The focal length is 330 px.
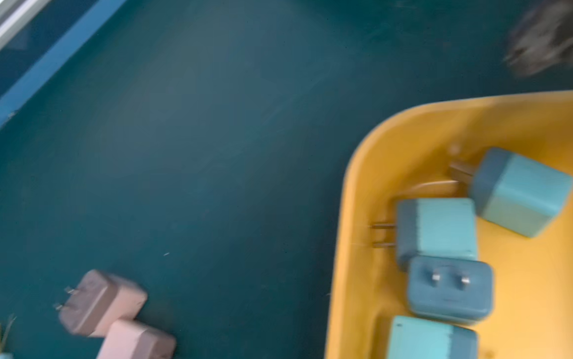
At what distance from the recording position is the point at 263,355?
221 millimetres

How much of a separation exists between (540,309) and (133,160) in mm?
345

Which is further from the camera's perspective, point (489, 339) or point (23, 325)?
point (23, 325)

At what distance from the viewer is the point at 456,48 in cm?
26.2

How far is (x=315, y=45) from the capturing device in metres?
0.32

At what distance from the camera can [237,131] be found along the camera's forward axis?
1.003 ft

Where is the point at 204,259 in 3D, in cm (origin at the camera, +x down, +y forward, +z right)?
(6.1, 26.5, -6.4)

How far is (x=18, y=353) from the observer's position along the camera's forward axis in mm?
296

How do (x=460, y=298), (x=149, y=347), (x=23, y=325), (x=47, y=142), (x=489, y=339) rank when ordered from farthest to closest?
(x=47, y=142) > (x=23, y=325) > (x=149, y=347) > (x=489, y=339) > (x=460, y=298)

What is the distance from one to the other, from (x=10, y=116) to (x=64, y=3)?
154 millimetres

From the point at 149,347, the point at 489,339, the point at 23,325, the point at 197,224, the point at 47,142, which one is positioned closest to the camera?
the point at 489,339

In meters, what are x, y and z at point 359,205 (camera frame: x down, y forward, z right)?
(0.014, 0.186, 0.042)

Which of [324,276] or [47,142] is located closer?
[324,276]

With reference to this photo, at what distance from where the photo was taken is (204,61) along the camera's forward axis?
360 mm

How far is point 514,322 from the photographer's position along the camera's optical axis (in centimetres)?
17.8

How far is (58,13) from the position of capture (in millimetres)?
463

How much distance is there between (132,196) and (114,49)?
0.677 ft

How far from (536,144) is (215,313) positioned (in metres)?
0.23

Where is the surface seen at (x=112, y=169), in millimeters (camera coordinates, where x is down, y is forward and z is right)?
(-8, 344, -172)

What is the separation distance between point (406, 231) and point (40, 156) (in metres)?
0.41

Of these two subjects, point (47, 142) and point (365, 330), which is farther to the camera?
point (47, 142)

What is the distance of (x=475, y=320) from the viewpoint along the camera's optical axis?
6.00 inches

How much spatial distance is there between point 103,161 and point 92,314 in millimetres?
166
